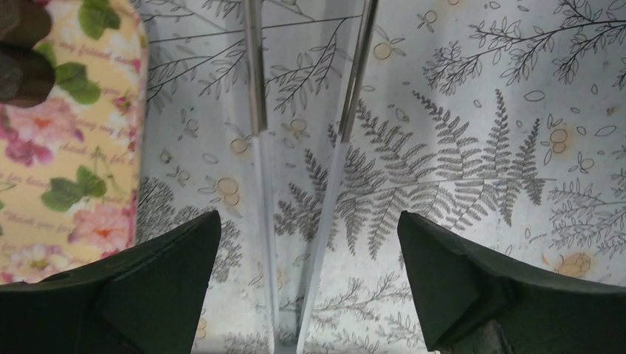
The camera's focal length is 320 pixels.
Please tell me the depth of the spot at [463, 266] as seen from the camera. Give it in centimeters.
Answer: Estimated at 8.7 centimeters.
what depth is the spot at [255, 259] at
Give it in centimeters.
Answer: Looks like 19.0 centimeters.
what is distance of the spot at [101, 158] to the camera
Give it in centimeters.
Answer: 16.9 centimeters.
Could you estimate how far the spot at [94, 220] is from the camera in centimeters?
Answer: Approximately 17.9 centimeters.
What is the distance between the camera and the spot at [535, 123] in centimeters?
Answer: The depth is 16.8 centimeters.
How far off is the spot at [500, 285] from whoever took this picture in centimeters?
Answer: 7.0 centimeters, roughly.
